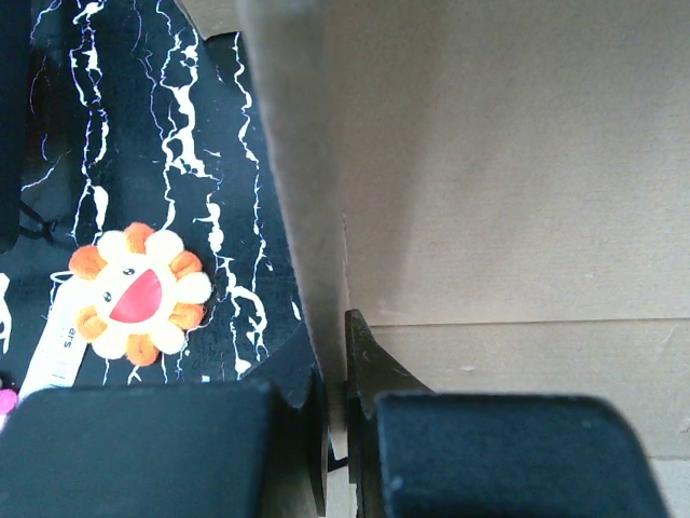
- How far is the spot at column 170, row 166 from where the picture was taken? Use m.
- 0.244 metres
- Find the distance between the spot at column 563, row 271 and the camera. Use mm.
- 179 millimetres
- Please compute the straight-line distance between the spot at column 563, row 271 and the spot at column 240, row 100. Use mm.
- 198 millimetres
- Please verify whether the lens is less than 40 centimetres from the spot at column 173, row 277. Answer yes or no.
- yes
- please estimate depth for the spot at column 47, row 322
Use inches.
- 9.0 inches
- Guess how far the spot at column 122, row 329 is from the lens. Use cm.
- 20.8 centimetres
